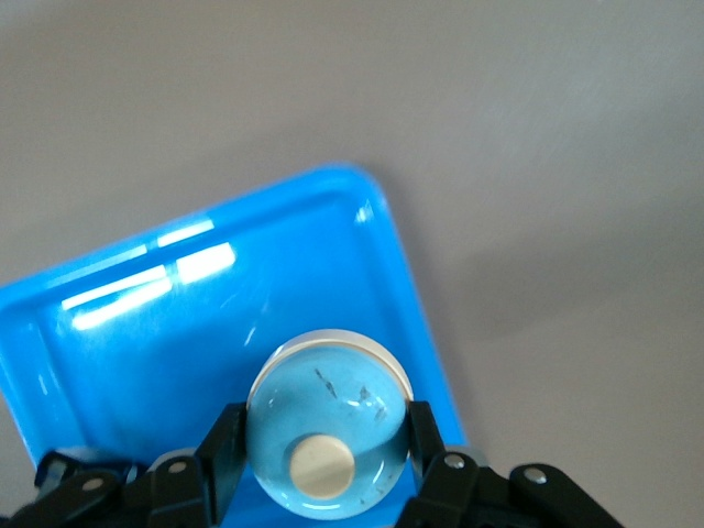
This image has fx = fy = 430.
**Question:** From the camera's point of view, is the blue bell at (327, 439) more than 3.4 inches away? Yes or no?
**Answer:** yes

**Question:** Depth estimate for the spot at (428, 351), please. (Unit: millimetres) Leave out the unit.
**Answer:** 295

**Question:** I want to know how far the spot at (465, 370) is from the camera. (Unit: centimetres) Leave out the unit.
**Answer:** 32.7

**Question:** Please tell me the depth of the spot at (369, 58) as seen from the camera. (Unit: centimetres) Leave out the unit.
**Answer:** 30.6

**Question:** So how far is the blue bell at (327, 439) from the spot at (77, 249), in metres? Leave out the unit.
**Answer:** 0.312

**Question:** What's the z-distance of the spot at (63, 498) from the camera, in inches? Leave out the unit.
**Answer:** 3.9

